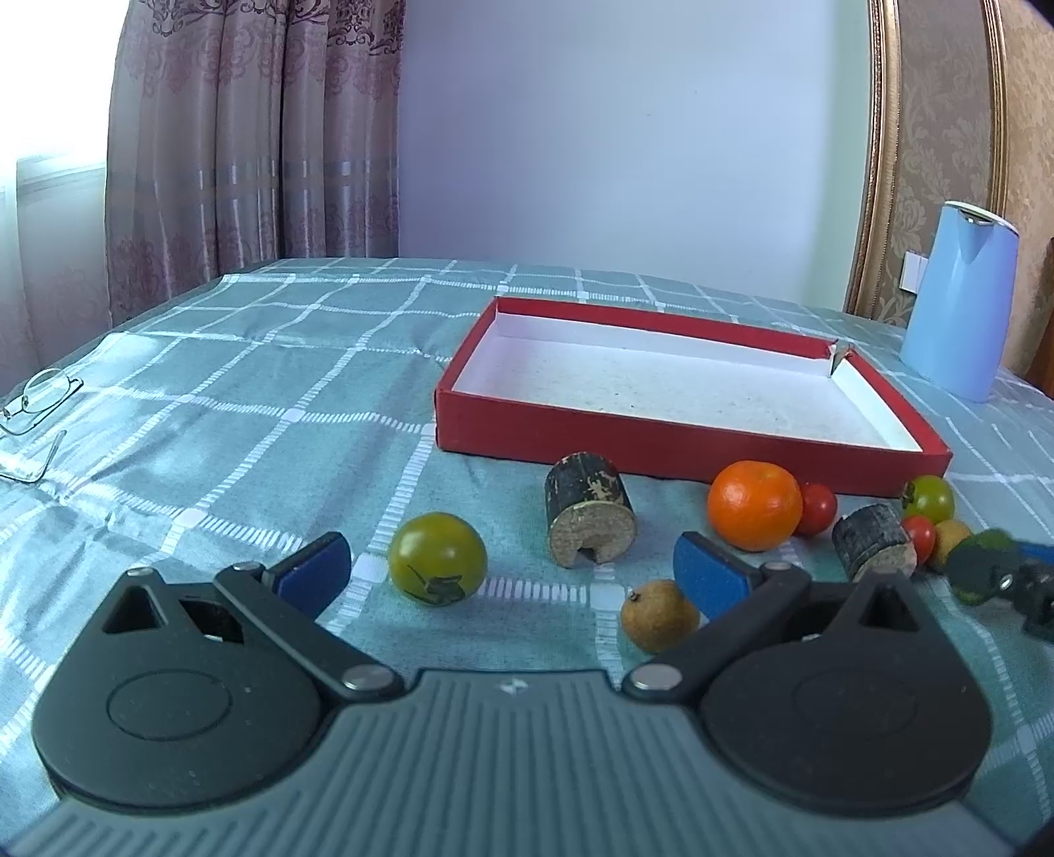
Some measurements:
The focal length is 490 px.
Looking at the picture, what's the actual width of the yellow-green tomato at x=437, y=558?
3.3 centimeters
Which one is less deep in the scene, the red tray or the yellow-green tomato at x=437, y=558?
the yellow-green tomato
